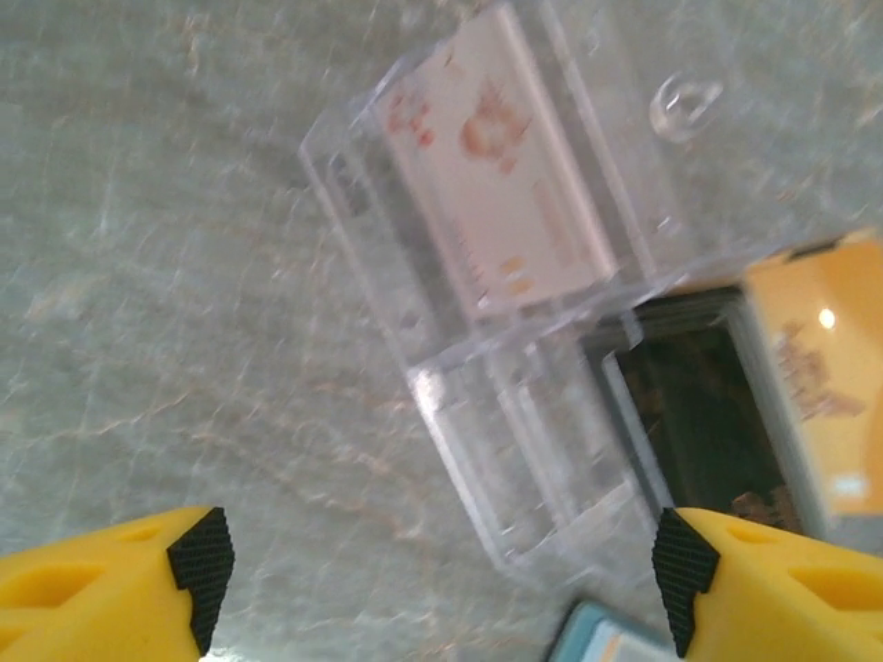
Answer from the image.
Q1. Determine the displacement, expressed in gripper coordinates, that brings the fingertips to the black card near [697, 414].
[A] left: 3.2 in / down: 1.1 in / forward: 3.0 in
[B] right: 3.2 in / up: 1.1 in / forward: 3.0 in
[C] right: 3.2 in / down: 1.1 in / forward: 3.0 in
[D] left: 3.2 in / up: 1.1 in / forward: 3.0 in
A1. [C]

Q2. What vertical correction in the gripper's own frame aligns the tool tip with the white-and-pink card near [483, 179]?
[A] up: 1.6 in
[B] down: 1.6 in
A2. [A]

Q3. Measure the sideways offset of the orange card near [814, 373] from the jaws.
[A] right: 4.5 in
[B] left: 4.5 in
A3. [A]

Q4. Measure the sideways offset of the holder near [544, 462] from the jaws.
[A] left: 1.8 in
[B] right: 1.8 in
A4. [B]

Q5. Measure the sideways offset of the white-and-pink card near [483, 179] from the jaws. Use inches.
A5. right: 0.5 in

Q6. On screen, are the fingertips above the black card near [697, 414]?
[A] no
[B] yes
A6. [A]

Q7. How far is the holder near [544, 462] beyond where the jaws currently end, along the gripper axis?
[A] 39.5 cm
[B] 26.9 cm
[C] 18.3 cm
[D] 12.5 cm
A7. [D]

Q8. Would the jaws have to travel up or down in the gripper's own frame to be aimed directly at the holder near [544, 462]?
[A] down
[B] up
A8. [A]

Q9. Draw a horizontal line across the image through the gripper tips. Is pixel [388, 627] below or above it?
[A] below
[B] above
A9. [A]

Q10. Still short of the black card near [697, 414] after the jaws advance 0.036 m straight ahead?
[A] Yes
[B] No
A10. [A]

